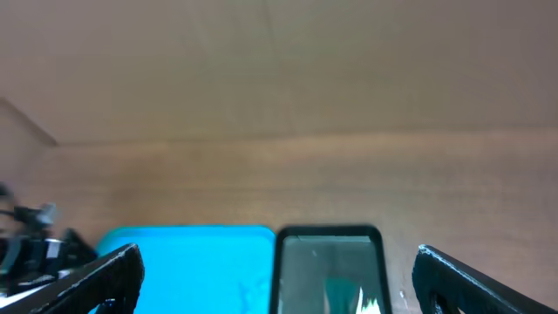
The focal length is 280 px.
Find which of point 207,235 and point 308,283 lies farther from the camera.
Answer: point 207,235
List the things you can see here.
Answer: A blue tray, a black tray with small items in it, a wooden-looking surface, a plain wall, some blurry dark equipment and two dark gripper fingers.
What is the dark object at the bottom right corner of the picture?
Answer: A gripper finger
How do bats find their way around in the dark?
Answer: Many bats make high-pitched sounds and listen for the echoes.
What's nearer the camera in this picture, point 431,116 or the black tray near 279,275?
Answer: the black tray near 279,275
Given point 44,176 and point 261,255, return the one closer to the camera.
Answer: point 261,255
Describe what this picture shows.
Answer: A gripper's camera looks across a brownish surface against a plain wall, with a bright blue tray and a black tray side by side at the bottom and blurry dark equipment at the left.
